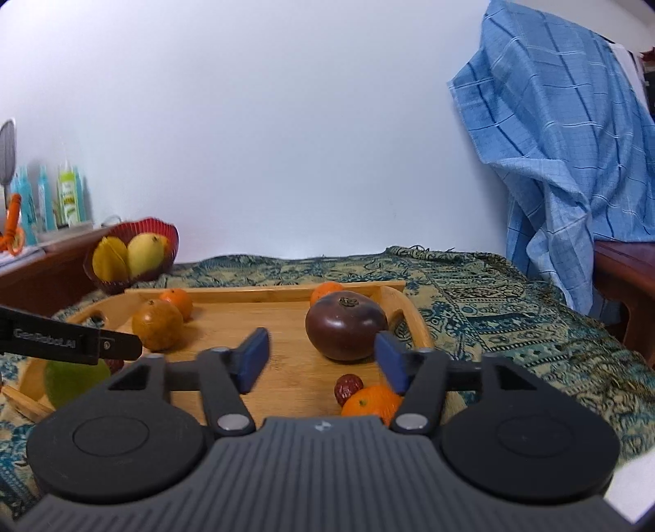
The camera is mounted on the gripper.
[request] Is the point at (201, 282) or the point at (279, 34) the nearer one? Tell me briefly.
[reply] Looks like the point at (201, 282).
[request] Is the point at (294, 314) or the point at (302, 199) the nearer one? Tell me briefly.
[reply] Looks like the point at (294, 314).
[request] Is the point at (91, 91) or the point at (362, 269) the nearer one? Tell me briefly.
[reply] Looks like the point at (362, 269).
